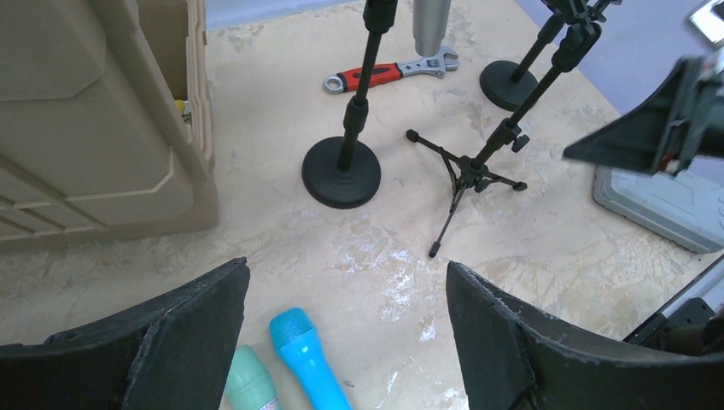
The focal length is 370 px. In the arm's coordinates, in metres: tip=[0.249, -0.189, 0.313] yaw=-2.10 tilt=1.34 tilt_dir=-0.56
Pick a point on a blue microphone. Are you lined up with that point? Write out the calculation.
Blue microphone: at (294, 339)
Spot straight below the gripper: (316, 349)
Gap right in the image ~ -0.023 m
Gap up in the image ~ 0.009 m
Image right, in the arm's axes = (cos(yaw), sin(yaw)) = (cos(-2.10), sin(-2.10)) = (-0.505, -0.863)
Image up, in the arm's axes = (-sin(yaw), cos(yaw)) = (0.863, -0.505)
Move = gap right * image right + gap up * image up = -0.023 * (-0.505, -0.863) + 0.009 * (0.863, -0.505) = (0.019, 0.015) m
New position = tip + move = (0.249, -0.189) + (0.019, 0.015) = (0.268, -0.174) m
Distance to move = sqrt(0.019**2 + 0.015**2) = 0.024 m
Lined up (within 0.02 m)? 0.024 >= 0.02, so no
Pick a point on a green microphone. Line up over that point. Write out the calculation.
Green microphone: at (249, 390)
Spot straight below the gripper: (316, 349)
Gap right in the image ~ -0.061 m
Gap up in the image ~ -0.039 m
Image right, in the arm's axes = (cos(yaw), sin(yaw)) = (cos(-2.10), sin(-2.10)) = (-0.505, -0.863)
Image up, in the arm's axes = (-sin(yaw), cos(yaw)) = (0.863, -0.505)
Move = gap right * image right + gap up * image up = -0.061 * (-0.505, -0.863) + (-0.039) * (0.863, -0.505) = (-0.003, 0.072) m
New position = tip + move = (0.249, -0.189) + (-0.003, 0.072) = (0.246, -0.117) m
Distance to move = sqrt((-0.003)**2 + 0.072**2) = 0.072 m
Lined up to begin with (within 0.02 m)? 0.072 >= 0.02, so no
